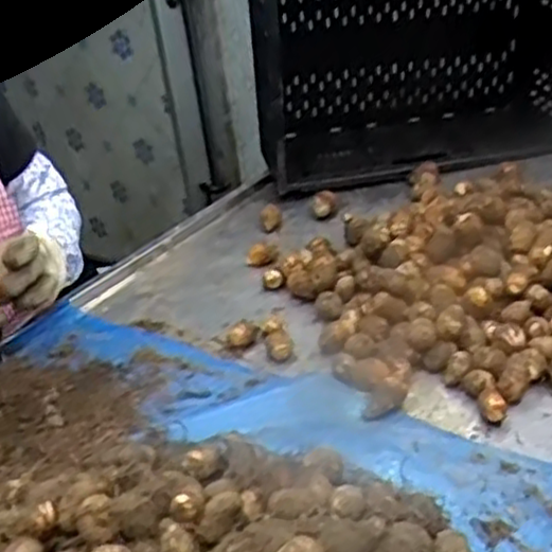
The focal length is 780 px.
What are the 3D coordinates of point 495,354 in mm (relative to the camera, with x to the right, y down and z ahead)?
(266, 95, 924)

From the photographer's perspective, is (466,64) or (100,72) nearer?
(466,64)

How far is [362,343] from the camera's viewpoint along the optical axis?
40.06 inches

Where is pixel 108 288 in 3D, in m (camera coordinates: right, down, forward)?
(-0.262, 0.021, 1.231)

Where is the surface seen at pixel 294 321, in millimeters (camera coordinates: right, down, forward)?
(26, 66, 1121)

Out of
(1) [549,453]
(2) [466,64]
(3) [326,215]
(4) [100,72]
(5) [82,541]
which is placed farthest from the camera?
(4) [100,72]

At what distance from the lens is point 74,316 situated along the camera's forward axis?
1172mm

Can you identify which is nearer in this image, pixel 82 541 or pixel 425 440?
pixel 82 541

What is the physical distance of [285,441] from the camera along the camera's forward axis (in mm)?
900

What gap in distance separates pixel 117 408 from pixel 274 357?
0.21m

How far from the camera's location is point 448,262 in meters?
1.13

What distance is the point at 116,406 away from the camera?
97.8 cm

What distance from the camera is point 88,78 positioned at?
2.40 meters

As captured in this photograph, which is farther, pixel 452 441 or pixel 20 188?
pixel 20 188

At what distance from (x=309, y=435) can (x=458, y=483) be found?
0.606ft

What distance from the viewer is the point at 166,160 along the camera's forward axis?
2.40 metres

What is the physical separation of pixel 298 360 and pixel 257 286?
0.20m

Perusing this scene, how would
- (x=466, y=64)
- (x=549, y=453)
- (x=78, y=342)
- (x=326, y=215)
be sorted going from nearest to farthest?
1. (x=549, y=453)
2. (x=78, y=342)
3. (x=326, y=215)
4. (x=466, y=64)

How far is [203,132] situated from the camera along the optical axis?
2378mm

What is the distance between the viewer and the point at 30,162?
45.17 inches

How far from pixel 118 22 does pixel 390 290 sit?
59.38 inches

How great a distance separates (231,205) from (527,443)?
2.546ft

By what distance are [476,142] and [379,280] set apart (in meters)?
0.68
